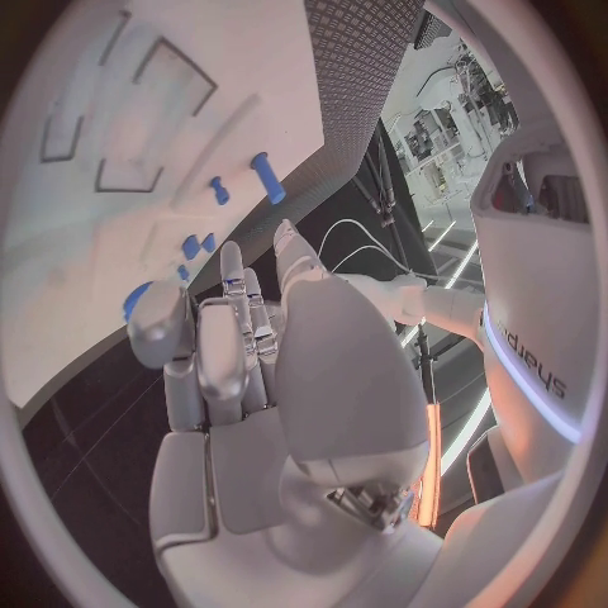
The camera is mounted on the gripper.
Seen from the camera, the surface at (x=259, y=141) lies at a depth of 131mm.
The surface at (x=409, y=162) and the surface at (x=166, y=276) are 3792mm apart.
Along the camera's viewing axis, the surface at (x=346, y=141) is 246mm out.
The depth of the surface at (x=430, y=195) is 2625mm.
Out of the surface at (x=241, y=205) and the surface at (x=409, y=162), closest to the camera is the surface at (x=241, y=205).
